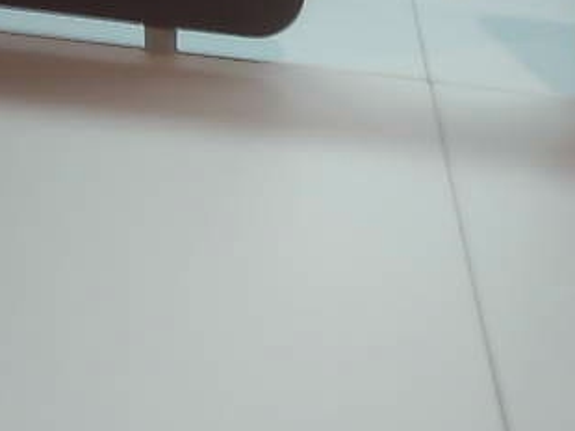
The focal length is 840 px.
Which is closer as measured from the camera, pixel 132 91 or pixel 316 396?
pixel 316 396

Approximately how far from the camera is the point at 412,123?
556mm

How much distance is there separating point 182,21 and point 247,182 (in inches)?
6.75

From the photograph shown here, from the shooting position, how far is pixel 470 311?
0.385m

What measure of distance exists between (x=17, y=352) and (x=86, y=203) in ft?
0.377

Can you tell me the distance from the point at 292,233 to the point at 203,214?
4.7cm

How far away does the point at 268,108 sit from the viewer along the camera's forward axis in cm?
55.5

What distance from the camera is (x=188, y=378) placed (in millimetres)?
331

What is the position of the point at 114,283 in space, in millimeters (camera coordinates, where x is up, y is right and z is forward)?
(-30, -78, 380)

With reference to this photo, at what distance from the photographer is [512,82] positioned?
63.7 cm

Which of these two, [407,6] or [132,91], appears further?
[407,6]

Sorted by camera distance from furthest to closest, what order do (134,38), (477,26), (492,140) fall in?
(477,26), (134,38), (492,140)

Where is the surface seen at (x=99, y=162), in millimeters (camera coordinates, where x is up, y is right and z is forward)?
(29, -105, 472)

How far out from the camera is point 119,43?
0.629 meters

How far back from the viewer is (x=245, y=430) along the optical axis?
310mm

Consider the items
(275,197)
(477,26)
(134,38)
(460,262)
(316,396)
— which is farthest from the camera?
(477,26)

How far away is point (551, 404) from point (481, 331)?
4.8 centimetres

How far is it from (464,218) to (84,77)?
10.91 inches

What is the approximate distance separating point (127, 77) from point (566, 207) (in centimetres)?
30.1

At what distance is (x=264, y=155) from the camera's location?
49.9cm

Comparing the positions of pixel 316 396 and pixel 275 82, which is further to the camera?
pixel 275 82

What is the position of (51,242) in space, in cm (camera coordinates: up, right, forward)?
(-1.3, -11.2, 40.1)

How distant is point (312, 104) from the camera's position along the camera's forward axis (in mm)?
567
